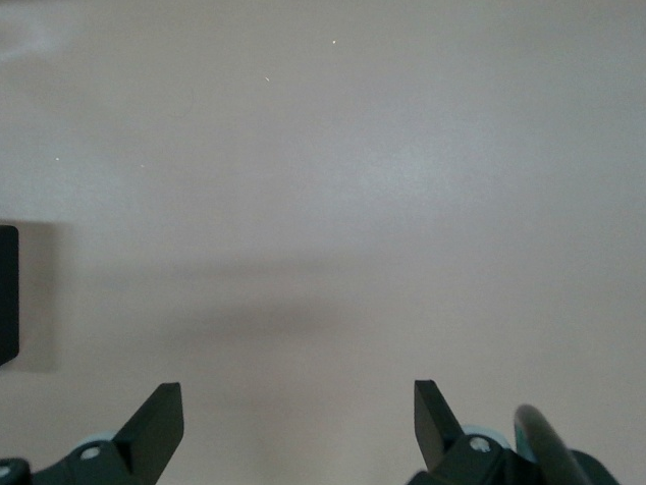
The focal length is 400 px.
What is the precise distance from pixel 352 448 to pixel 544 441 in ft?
2.013

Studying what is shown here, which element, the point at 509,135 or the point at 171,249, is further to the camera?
the point at 171,249

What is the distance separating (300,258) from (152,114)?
0.322 metres

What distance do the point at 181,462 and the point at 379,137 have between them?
62.6 cm

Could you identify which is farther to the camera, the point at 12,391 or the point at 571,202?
the point at 12,391

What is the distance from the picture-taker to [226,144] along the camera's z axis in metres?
0.613

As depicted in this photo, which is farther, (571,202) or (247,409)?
(247,409)

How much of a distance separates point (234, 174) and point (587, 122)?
0.539m

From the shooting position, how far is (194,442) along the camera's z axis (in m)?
0.656

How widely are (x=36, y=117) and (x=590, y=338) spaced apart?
0.944 m

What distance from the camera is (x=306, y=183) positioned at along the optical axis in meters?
0.612

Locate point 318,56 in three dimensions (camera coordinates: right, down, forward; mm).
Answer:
(-7, -281, 594)

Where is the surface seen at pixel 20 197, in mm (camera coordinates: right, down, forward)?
(-491, -74, 637)

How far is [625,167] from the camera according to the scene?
58.6 centimetres

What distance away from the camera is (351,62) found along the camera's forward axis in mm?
593

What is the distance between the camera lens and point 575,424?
2.042 ft

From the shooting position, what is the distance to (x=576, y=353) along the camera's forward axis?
61.3 centimetres

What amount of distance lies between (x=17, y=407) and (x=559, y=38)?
1.050 meters

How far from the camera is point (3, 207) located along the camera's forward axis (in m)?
0.640

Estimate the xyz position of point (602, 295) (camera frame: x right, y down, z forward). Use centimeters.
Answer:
(43.4, 8.3, 60.4)

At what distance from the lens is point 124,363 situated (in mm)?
652
